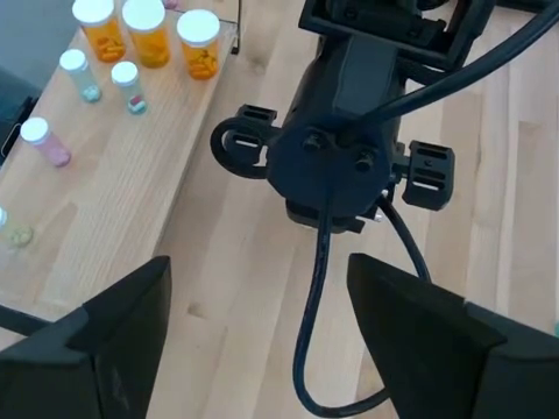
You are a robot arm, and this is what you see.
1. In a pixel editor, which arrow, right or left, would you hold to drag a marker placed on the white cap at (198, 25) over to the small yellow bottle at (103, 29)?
Left
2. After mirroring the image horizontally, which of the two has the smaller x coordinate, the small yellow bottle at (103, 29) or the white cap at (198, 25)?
The white cap
